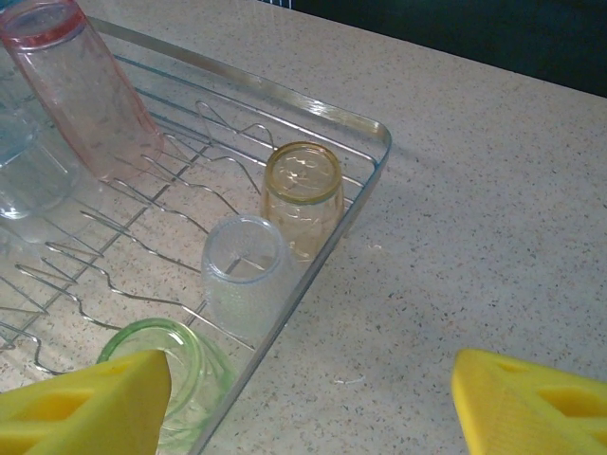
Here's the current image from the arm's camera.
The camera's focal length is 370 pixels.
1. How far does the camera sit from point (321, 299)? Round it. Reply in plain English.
About 32 centimetres from the camera.
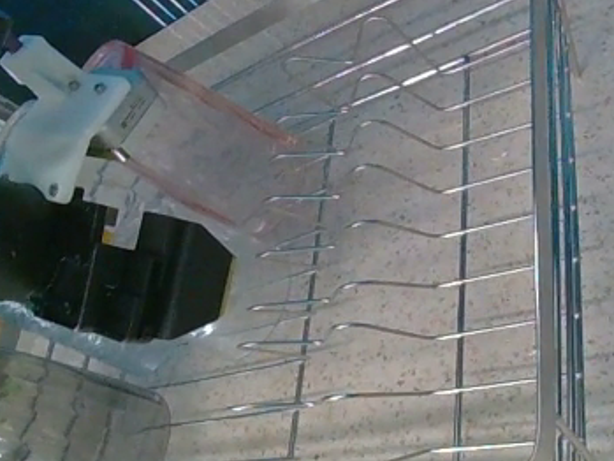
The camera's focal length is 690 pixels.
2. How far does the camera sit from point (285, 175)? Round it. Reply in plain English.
About 55 centimetres from the camera.
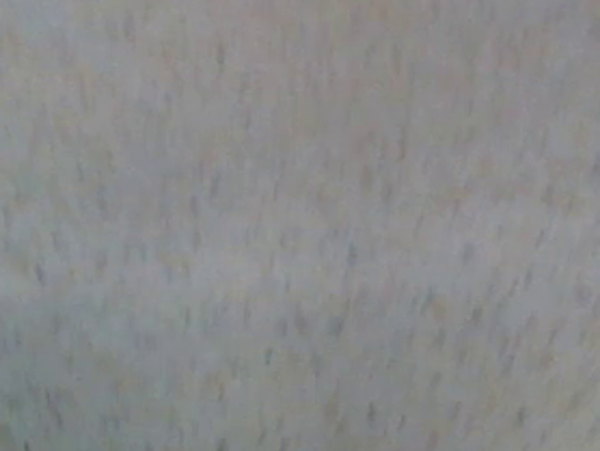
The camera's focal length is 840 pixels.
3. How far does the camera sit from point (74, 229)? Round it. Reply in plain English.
About 25 centimetres from the camera.
